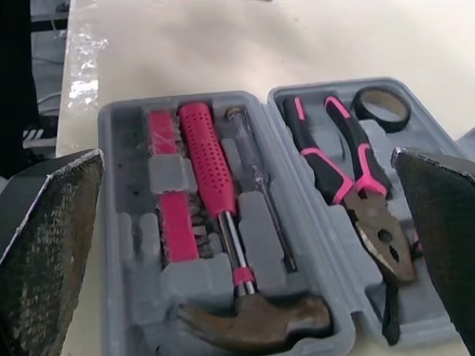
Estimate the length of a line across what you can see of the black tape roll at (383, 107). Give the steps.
Actual span ≈ 4.4 cm
Endpoints: (355, 94), (408, 119)
Span in the image = √((408 - 355)² + (119 - 94)²) = 59 px
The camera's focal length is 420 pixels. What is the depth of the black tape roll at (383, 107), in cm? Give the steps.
Distance = focal length · actual span / span in the image = 420 · 4.4 / 59 = 31.3 cm
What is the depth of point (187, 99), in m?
0.327
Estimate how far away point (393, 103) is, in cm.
33.8
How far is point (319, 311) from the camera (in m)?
0.216
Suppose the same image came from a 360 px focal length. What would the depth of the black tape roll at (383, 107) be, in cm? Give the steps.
Distance = focal length · actual span / span in the image = 360 · 4.4 / 59 = 26.8 cm
